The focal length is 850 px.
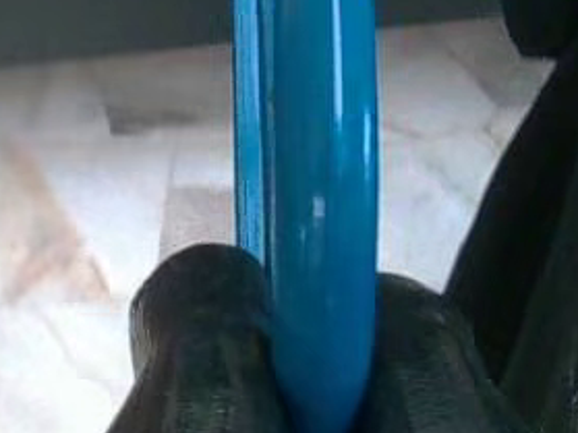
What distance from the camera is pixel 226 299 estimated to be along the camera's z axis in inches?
3.06

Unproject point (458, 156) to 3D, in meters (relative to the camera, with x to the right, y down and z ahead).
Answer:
(0.226, -0.081, 1.155)

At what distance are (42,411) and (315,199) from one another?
83.6cm

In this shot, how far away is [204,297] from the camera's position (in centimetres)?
7.8

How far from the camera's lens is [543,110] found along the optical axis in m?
0.428

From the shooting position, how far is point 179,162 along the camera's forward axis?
1084 mm

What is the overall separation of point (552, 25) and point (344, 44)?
393 millimetres

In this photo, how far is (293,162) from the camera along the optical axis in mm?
66

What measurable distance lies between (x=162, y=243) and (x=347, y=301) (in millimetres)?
943

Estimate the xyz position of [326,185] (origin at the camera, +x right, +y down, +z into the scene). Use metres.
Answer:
(0.003, -0.002, 0.065)

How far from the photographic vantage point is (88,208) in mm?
1017

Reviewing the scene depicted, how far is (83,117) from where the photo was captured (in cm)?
112.0

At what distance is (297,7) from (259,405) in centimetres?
3.1

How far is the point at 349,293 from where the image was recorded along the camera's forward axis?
0.066 metres

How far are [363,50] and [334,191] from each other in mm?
11

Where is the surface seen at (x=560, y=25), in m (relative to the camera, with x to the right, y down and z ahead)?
(0.132, -0.094, 0.423)

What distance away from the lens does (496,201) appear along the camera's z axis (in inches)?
18.26

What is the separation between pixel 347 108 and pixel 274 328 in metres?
0.019
